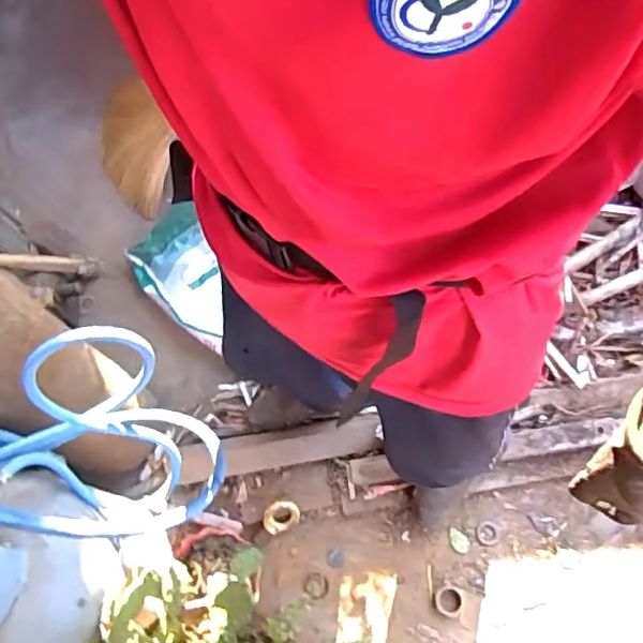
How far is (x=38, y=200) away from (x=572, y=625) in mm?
1611

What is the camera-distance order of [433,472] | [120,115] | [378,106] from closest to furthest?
1. [378,106]
2. [433,472]
3. [120,115]

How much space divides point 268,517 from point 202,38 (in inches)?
45.55

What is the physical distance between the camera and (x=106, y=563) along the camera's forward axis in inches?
36.44

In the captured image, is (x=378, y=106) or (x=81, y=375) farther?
(x=81, y=375)

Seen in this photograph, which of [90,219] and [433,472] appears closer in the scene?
[433,472]

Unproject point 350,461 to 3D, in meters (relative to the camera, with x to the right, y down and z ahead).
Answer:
(0.063, 0.301, 1.298)

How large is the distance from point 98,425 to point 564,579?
97.0cm

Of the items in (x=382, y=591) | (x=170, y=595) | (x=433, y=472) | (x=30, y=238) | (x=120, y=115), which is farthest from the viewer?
(x=120, y=115)

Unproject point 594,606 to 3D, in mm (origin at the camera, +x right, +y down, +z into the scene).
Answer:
(551, 575, 1218)

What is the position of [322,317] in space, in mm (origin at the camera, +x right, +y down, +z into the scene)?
(0, -3, 470)

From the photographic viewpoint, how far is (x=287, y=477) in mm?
1332

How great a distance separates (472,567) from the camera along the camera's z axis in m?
1.25

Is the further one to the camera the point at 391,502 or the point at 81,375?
the point at 391,502

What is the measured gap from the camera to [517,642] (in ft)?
3.92

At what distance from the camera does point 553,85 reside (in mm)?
205

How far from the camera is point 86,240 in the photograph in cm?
156.8

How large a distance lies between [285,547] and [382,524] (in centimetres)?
21.3

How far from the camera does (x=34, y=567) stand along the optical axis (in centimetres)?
81.0

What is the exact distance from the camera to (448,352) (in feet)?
1.64

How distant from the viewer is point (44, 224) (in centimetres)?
157.0

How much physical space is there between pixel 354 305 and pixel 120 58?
1.59 metres

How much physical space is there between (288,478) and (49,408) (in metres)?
0.64
